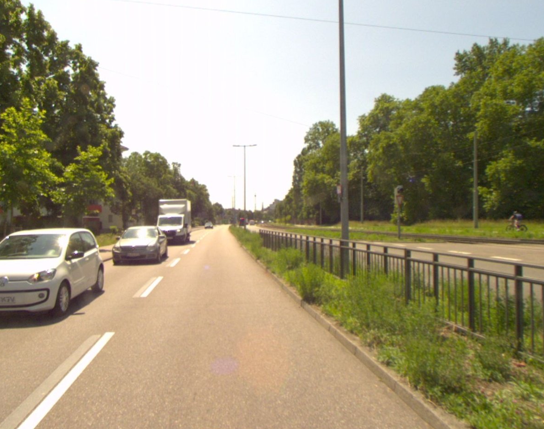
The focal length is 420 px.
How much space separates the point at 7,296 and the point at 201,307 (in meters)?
3.44

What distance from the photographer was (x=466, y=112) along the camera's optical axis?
217ft

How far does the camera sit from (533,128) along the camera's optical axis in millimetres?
68268

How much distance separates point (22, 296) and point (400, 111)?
74.4 meters

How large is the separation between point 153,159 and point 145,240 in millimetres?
49761

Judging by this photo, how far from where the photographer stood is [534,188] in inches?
2270

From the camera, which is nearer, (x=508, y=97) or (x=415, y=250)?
(x=415, y=250)

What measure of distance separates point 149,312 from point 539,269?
42.1 feet

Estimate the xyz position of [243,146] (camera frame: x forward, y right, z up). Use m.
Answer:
(40.53, -3.28, 6.50)

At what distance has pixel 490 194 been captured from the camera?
5580 centimetres

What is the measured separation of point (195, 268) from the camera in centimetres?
1437

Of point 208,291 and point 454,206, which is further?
point 454,206

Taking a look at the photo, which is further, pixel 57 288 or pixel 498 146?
pixel 498 146

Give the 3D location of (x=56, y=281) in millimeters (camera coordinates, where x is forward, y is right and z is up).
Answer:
(6395, -3616, -1105)

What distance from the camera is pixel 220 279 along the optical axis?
1164 cm

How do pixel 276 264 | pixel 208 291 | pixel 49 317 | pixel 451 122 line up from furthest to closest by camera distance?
pixel 451 122, pixel 276 264, pixel 208 291, pixel 49 317

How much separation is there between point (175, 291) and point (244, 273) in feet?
12.5

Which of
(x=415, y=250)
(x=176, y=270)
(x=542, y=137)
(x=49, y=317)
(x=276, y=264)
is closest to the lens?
(x=49, y=317)

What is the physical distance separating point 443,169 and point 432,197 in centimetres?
529

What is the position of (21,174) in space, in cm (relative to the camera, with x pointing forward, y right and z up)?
(1460, -963, 152)

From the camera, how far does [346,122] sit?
10.1m

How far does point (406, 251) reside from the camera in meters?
22.0

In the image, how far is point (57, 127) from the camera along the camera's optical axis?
107ft
